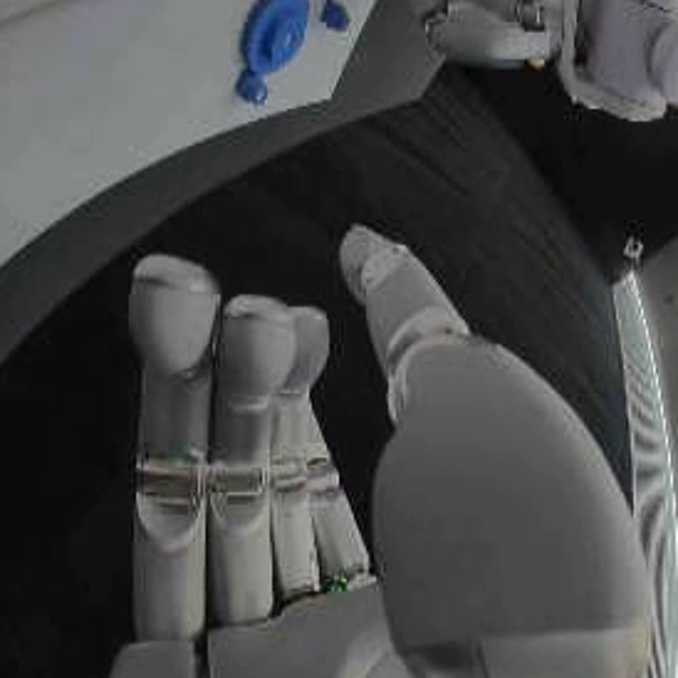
> From where this photo was taken, how far away is pixel (624, 397)? I need it in centimetres.
Maybe 146 cm.
> How much more depth does pixel (540, 167) have than pixel (379, 102)? I need it in centimetres.
173 cm.
> I wonder if pixel (634, 394) is further away from the camera than pixel (538, 120). Return a boolean.
false
> How far are pixel (379, 102) and pixel (478, 102) from each other? I need it in centimetres.
It's about 225 cm.
> Estimate depth: pixel (520, 308). I need it in centimetres.
Roughly 122 cm.
> Estimate the distance from the camera to pixel (478, 102). I need it in centimetres.
220 cm or so.
> If you stretched a string from pixel (634, 394) straight to pixel (540, 167), how long would it be? I need it in centimetres.
That's roughly 162 cm.
> How far is pixel (624, 397) to pixel (538, 120)? I need it in centimetres.
Roughly 178 cm in a straight line.
